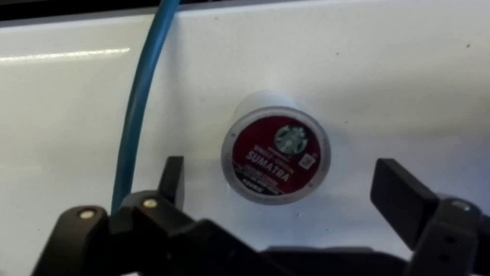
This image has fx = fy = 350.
How wide is the dark red lid at pixel (277, 156), so I know how far to open the claw? I need it in millimeters.
48 millimetres
Tell me how far into the scene the dark red lid at pixel (277, 156) sits, measured from the camera. I need it in millimeters.
158 millimetres
